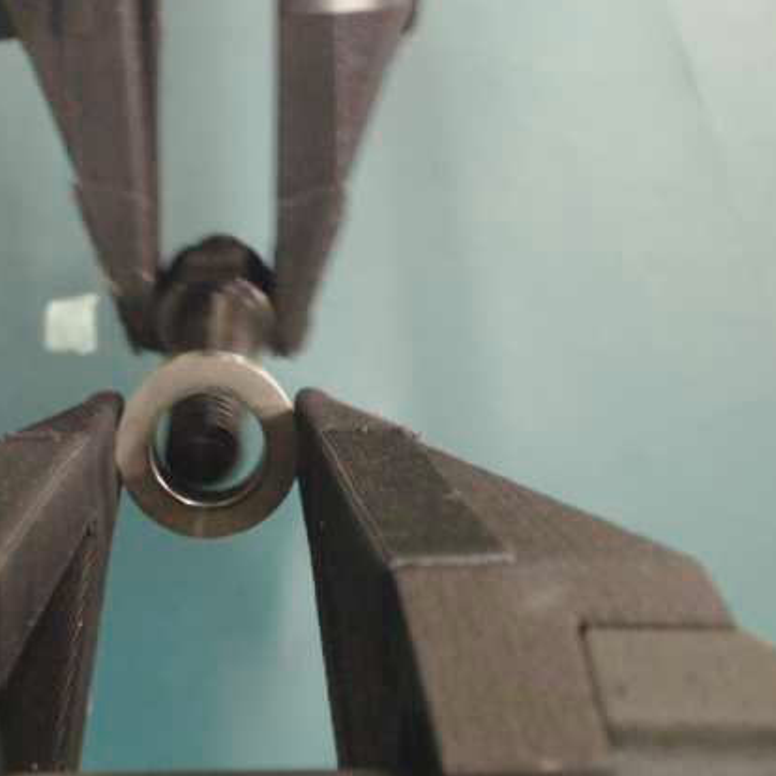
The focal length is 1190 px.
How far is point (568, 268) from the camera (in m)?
0.29
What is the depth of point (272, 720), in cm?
22.1
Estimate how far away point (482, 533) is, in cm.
9.1
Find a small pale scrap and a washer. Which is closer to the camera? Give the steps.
Small pale scrap: at (70, 323), depth ≈ 26.4 cm
Washer: at (208, 445), depth ≈ 15.8 cm
Depths: 15.8 < 26.4
Answer: washer
